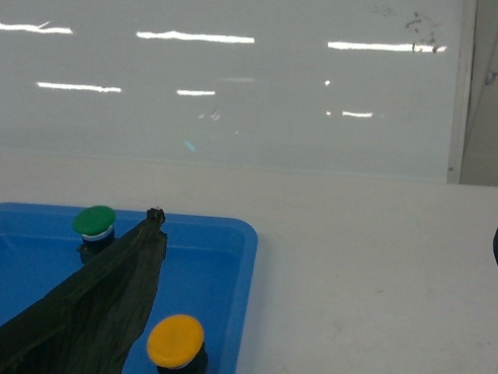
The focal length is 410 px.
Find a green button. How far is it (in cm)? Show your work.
Position in the image: (93, 221)
Edge pixels: (74, 220), (113, 220)
Apparent size = 113 - 74 = 39 px
Actual size ≈ 3.7 cm
Depth = focal length · actual size / apparent size = 410 · 3.7 / 39 = 38.9 cm
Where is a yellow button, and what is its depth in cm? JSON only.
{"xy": [176, 339], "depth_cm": 28.4}
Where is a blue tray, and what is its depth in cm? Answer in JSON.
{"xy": [18, 246], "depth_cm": 45.2}
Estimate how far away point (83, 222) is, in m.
0.381
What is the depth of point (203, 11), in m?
0.581
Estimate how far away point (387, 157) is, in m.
0.611
